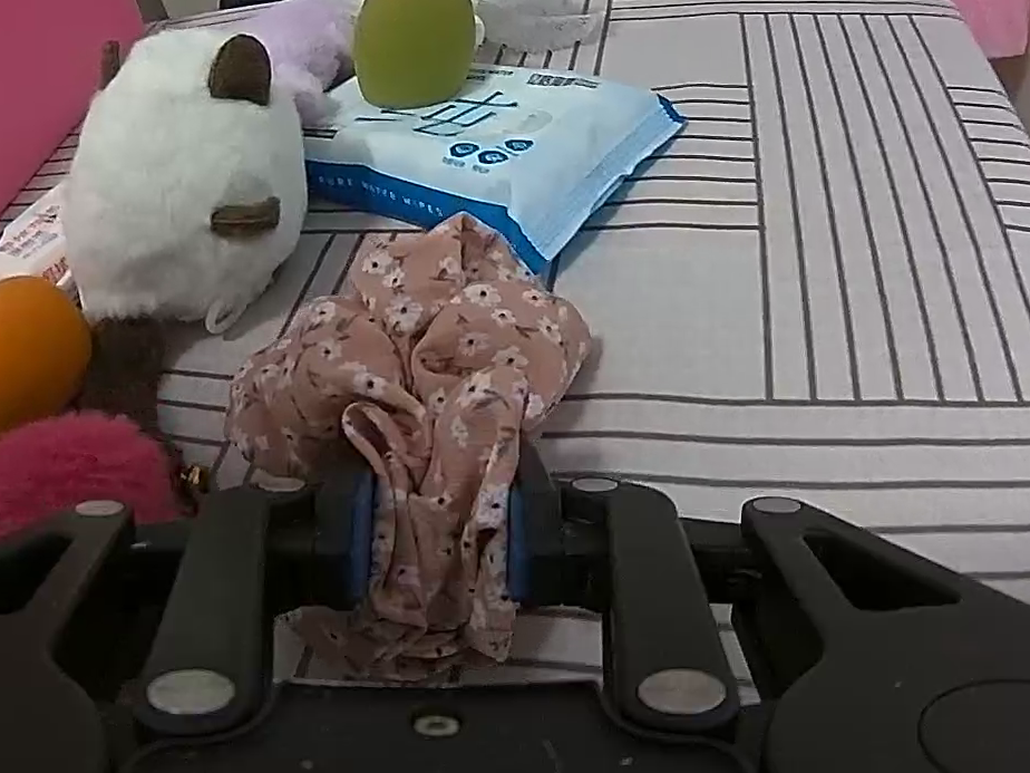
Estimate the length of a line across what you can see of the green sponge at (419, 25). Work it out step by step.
Physical size ≈ 3.8 cm
Edges: (357, 25), (474, 25)
Size in the image = 474 − 357 = 117 px
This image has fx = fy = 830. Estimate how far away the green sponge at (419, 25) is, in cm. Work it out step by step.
Distance from the camera = focal length × physical size ÷ size in the image = 830 × 3.8 ÷ 117 = 27.0 cm
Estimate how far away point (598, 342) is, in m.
0.19
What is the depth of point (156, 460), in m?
0.15
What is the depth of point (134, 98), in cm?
20.0
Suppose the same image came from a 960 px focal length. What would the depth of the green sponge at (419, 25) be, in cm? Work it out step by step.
Distance from the camera = focal length × physical size ÷ size in the image = 960 × 3.8 ÷ 117 = 31.2 cm
